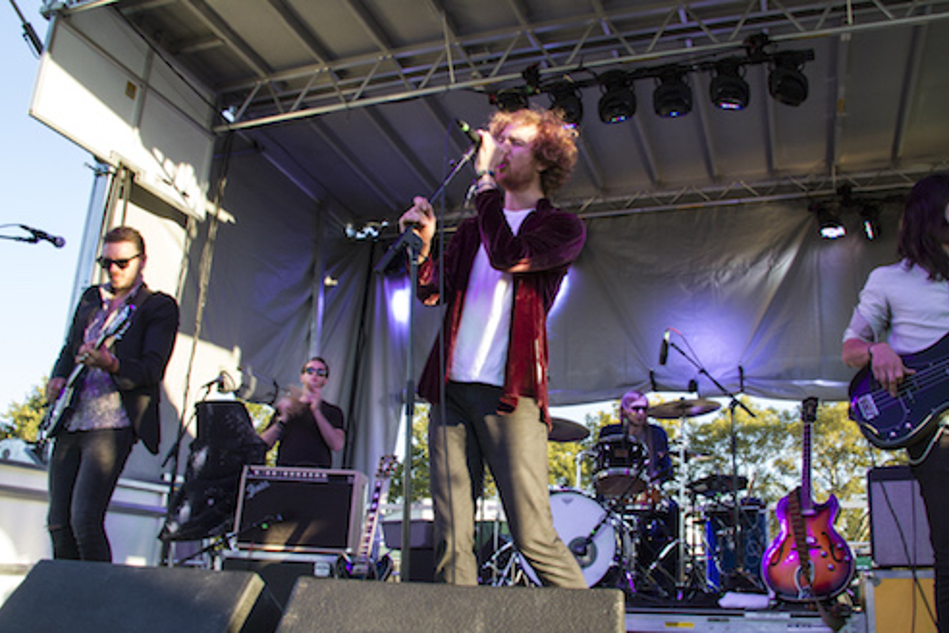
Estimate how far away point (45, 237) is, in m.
4.484
